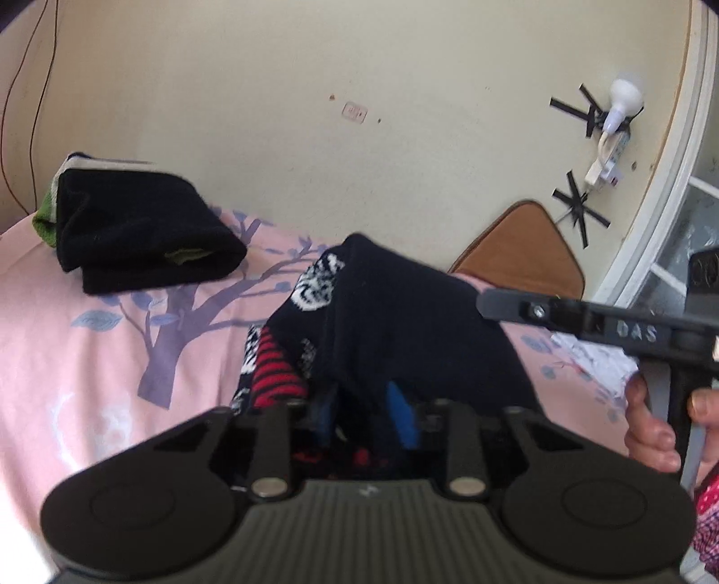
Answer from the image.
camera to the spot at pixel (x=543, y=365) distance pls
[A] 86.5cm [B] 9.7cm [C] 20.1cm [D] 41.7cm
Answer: [D]
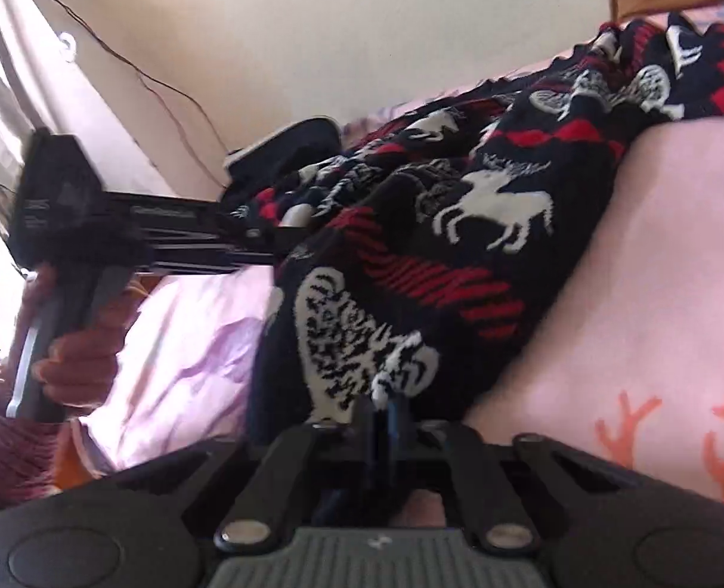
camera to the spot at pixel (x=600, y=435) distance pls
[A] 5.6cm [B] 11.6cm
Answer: [B]
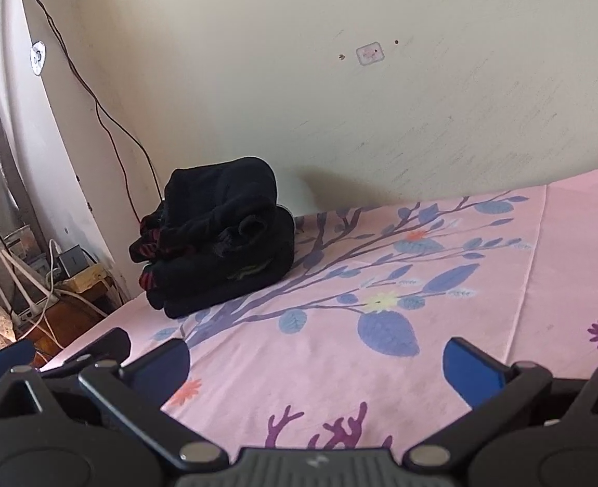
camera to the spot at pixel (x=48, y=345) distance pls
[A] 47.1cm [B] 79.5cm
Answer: [B]
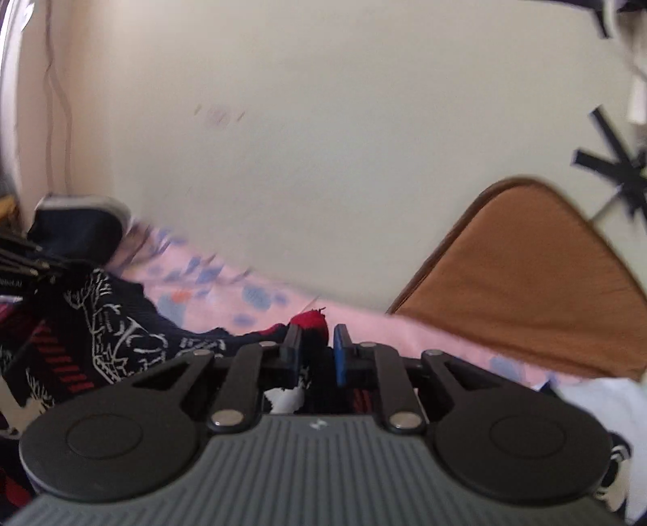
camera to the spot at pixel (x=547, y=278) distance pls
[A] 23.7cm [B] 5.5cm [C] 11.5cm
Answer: [A]
